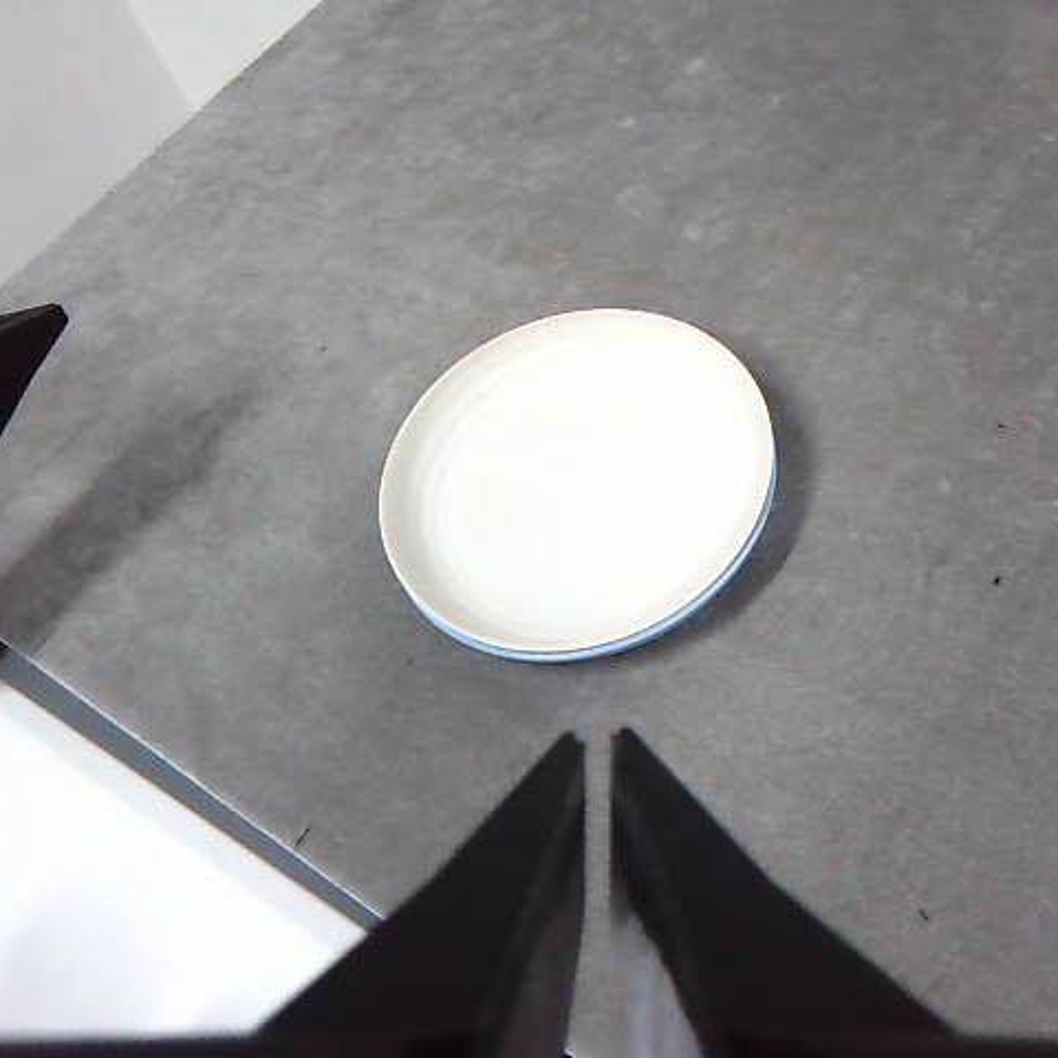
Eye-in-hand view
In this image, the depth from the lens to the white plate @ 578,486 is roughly 51.4 centimetres.
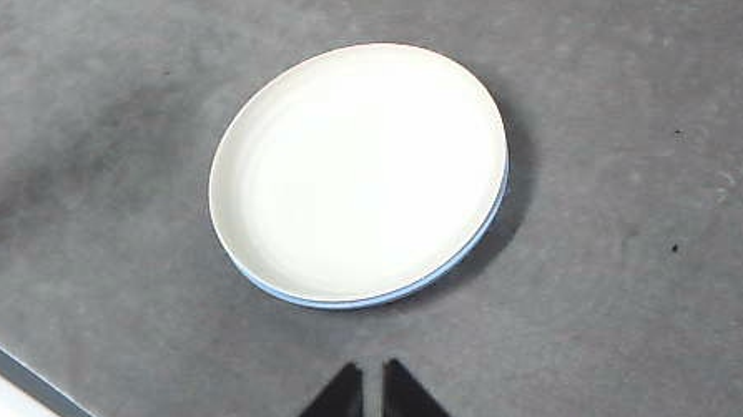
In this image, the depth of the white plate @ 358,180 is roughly 51.3 centimetres.
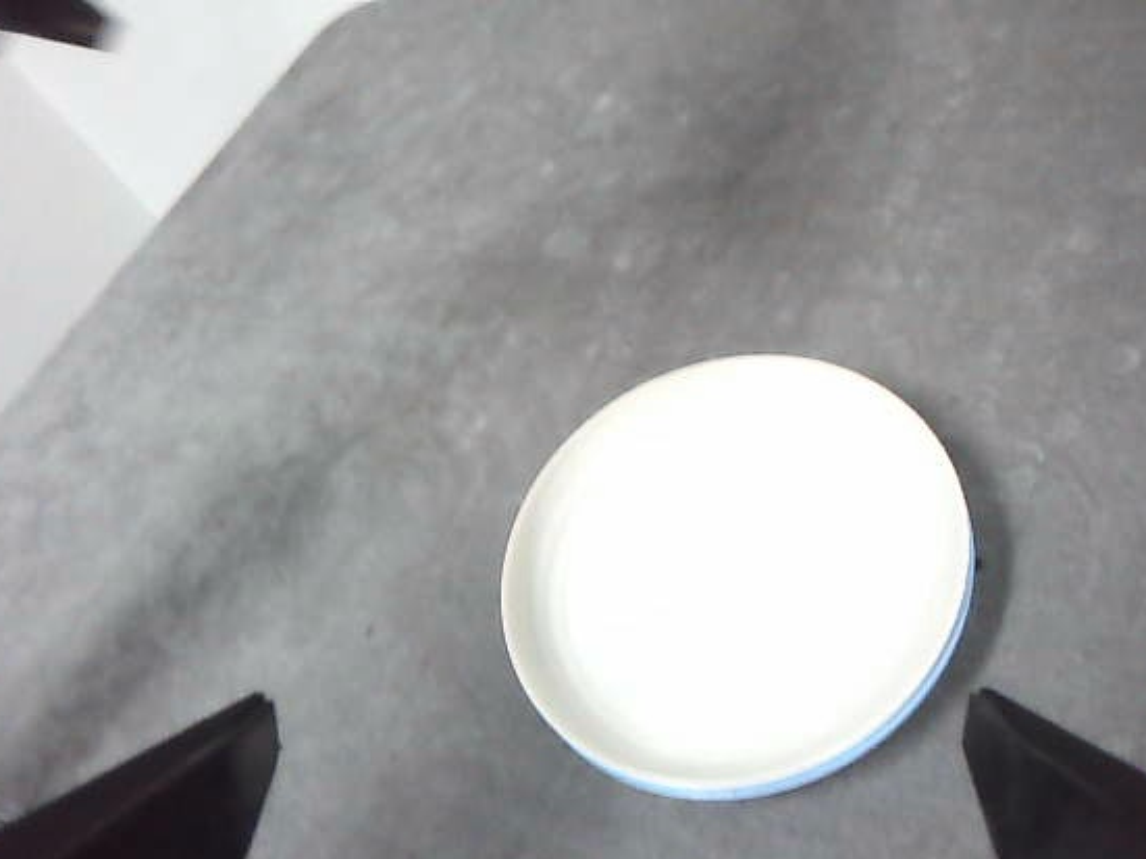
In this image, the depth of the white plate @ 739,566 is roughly 42.2 centimetres.
